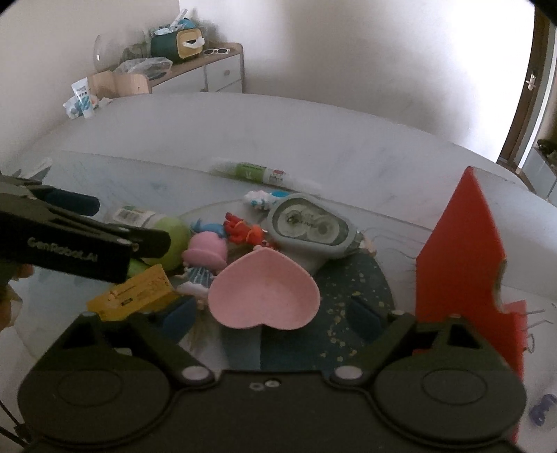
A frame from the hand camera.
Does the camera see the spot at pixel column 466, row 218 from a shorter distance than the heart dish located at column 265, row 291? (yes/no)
Yes.
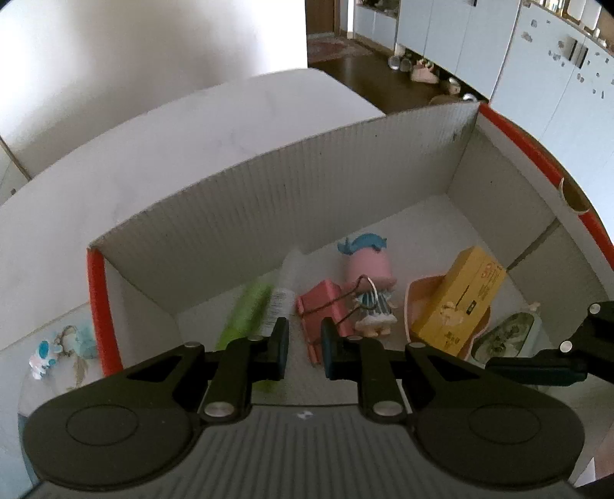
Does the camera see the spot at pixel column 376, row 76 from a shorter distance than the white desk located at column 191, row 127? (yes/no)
No.
